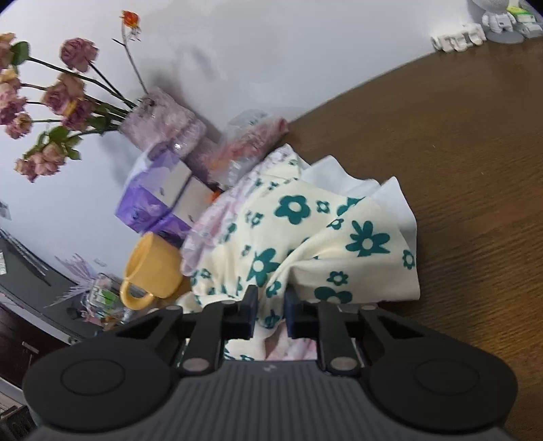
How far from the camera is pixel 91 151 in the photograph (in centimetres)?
61.7

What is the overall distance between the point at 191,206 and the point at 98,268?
4.631 ft

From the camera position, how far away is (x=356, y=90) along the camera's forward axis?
1.244 feet

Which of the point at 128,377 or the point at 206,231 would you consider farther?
the point at 206,231

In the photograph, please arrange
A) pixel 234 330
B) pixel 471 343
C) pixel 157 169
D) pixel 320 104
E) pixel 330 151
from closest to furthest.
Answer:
pixel 234 330, pixel 471 343, pixel 330 151, pixel 157 169, pixel 320 104

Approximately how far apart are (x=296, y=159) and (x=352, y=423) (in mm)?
265

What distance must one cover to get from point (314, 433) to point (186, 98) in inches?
22.56

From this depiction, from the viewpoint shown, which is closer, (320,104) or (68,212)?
(320,104)

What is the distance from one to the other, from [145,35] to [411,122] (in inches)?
19.96

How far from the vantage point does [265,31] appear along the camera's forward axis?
346 mm

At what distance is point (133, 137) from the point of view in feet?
1.367

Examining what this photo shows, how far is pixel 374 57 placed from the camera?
1.137 feet

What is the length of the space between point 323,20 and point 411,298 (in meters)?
0.436

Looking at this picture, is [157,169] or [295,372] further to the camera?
[157,169]

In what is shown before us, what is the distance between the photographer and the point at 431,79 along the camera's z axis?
265 mm

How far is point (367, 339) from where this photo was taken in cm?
7.2

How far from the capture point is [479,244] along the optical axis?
0.139 m

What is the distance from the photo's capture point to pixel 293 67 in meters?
0.396

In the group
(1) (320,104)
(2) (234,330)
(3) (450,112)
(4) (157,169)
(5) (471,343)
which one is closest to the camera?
(2) (234,330)

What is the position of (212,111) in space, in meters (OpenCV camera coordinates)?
(-0.125, -0.255, 0.491)

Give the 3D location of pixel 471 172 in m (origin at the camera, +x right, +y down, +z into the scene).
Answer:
(0.177, -0.051, 0.168)

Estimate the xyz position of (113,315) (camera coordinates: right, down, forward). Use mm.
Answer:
(-1125, 606, 1479)

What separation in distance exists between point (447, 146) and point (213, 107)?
1.475 ft
